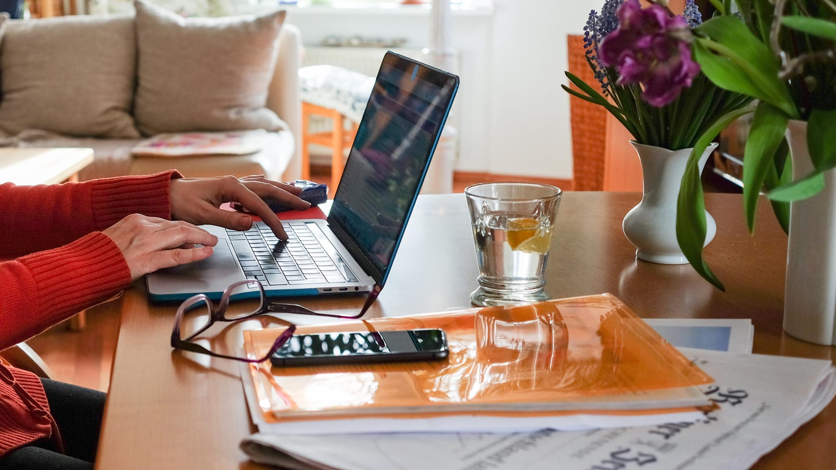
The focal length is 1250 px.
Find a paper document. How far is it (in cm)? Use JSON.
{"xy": [489, 374], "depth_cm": 80.9}
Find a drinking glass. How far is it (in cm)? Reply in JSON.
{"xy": [512, 239], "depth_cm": 95.9}
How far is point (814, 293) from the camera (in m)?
0.90
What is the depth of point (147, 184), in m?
1.21
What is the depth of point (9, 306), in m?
0.99
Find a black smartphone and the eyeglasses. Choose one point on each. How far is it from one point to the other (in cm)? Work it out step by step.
Black smartphone: pixel (362, 348), depth ≈ 84.5 cm
Eyeglasses: pixel (211, 313), depth ≈ 91.3 cm
Offset in the image plane ≈ 11.5 cm
Depth offset = 91.3 - 84.5 = 6.8 cm
Total distance = sqrt(offset in the image plane^2 + depth offset^2) = sqrt(11.5^2 + 6.8^2) = 13.4 cm
